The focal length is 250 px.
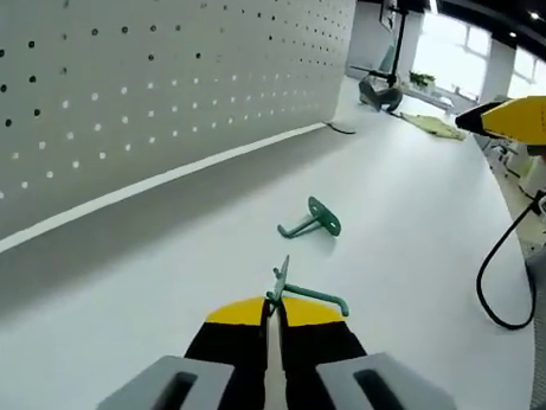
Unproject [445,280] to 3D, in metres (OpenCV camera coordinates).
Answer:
(0.156, 0.072, 0.181)

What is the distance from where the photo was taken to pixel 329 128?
0.474 m

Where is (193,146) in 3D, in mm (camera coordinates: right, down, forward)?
(-86, -62, 257)

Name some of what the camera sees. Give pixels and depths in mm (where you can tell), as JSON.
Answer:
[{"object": "green hook", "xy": [319, 296]}, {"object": "upright white pegboard", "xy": [120, 43], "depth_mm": 137}, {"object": "black cable", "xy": [479, 287]}]

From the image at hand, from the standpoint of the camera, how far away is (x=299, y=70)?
332 millimetres

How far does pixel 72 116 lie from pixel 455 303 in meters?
0.344

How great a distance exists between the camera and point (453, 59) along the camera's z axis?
3.637 metres

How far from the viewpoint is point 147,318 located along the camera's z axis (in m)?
0.128

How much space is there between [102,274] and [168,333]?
67mm

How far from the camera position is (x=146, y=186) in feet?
0.765

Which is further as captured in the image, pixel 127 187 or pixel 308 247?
pixel 127 187

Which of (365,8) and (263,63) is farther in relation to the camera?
(365,8)

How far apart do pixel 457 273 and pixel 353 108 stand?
2.042 feet

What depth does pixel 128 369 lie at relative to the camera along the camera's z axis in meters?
0.099

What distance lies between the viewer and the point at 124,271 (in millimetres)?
151

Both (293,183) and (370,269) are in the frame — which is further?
(293,183)

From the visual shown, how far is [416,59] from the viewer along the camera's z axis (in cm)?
404.7

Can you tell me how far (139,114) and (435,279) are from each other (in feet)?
0.982
